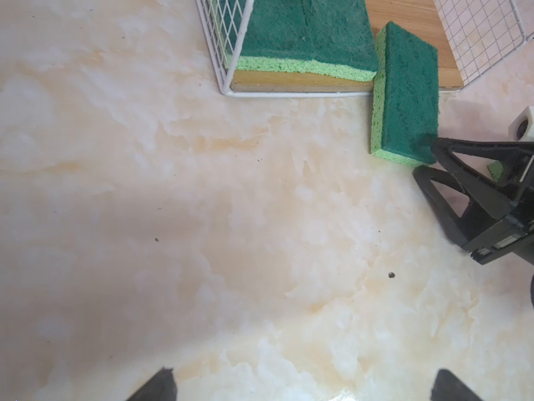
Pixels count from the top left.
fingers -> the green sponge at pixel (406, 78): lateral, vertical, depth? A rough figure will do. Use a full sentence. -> The fingertips will meet the green sponge at pixel (406, 78) after a gripper-frame move of 11 centimetres to the right, 9 centimetres up and 24 centimetres forward.
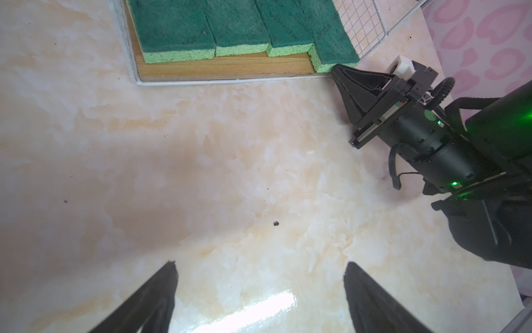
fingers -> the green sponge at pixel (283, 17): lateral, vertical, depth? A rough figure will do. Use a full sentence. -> The fingertips will meet the green sponge at pixel (283, 17) after a gripper-frame move of 4 centimetres to the right, 14 centimetres up and 24 centimetres forward.
